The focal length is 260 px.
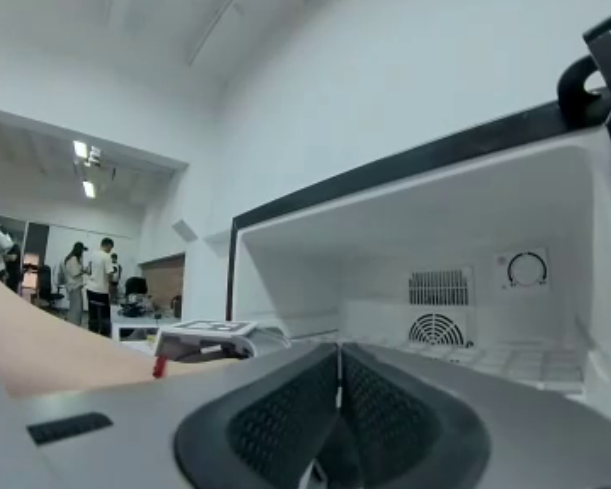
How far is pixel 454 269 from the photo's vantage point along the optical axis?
31.1cm

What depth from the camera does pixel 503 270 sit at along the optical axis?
260 mm

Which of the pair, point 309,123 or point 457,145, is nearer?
point 457,145

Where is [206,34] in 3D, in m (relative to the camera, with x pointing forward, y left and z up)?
(1.838, 0.946, 1.847)

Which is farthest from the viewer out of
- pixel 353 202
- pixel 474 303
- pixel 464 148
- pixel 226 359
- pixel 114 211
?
pixel 114 211

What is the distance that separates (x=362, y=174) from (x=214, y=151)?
8.105ft

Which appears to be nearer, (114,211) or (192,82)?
(192,82)

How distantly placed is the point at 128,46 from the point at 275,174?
7.282 ft

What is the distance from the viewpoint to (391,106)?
2.736 ft

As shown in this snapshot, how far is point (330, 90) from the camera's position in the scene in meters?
1.117

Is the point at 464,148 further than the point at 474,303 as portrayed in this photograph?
No

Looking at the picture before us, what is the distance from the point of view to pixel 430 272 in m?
0.339

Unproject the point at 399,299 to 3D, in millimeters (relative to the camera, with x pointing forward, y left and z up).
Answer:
(372, -142, -86)

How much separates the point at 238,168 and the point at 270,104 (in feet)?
1.686

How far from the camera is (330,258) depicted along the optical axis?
1.436 ft

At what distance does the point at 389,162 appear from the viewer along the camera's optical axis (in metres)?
0.170

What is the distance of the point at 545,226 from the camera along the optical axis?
18.9cm

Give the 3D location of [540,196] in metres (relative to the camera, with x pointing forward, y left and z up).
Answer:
(0.129, -0.157, 0.030)

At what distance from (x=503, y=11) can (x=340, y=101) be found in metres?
0.746

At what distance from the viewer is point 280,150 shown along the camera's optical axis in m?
1.386

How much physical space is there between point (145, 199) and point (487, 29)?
6.039 metres

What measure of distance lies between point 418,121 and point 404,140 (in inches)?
3.08

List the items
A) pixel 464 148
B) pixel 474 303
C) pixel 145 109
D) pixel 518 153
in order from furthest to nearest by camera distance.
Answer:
1. pixel 145 109
2. pixel 474 303
3. pixel 464 148
4. pixel 518 153
